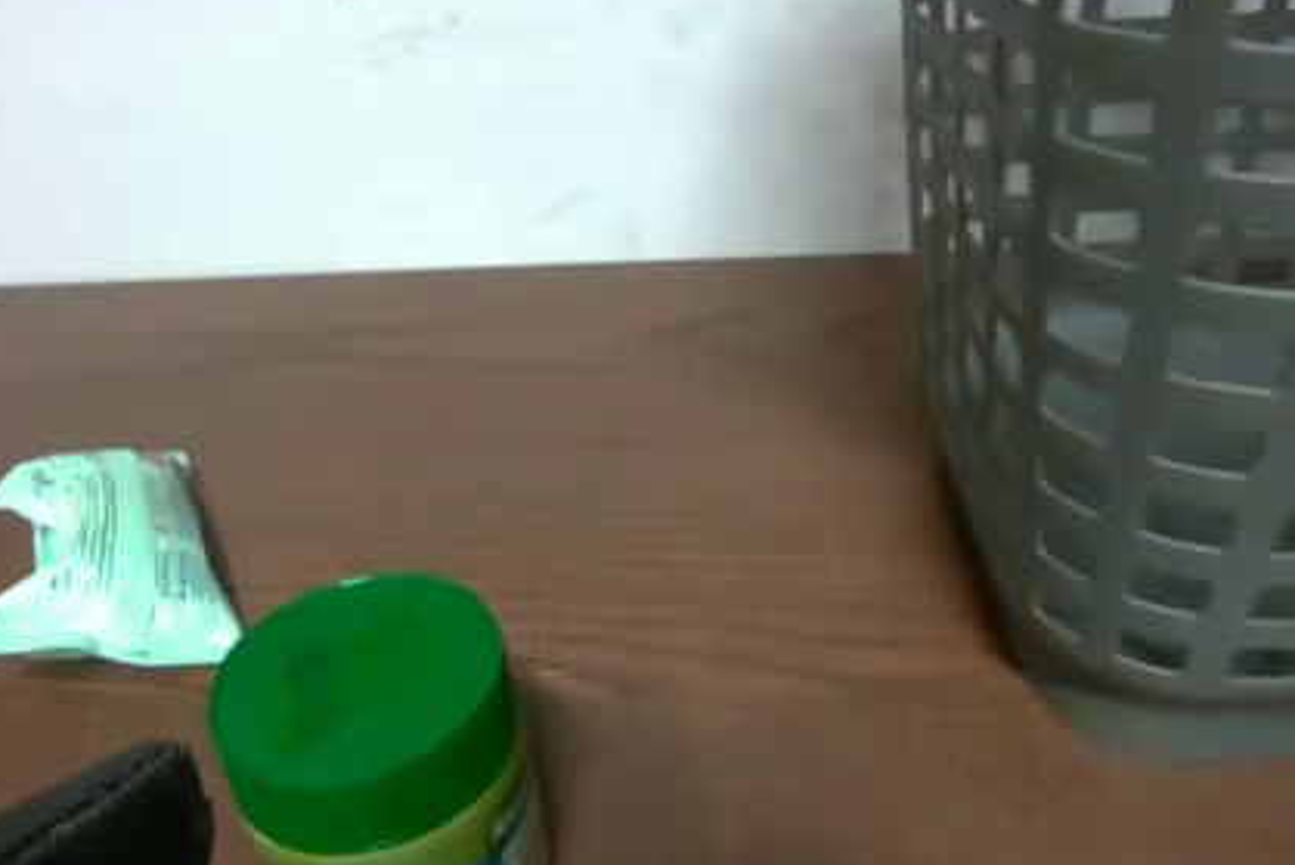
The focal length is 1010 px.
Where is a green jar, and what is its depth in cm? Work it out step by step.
Pixel: (360, 711)
Endpoints: (251, 831), (524, 740)
Apparent span = √((524 - 251)² + (831 - 740)²) = 288 px
True span ≈ 6.1 cm
Distance = focal length · true span / apparent span = 1010 · 6.1 / 288 = 21.4 cm
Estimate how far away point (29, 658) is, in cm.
36.0
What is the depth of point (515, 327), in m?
0.57
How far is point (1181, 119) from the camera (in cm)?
18.3
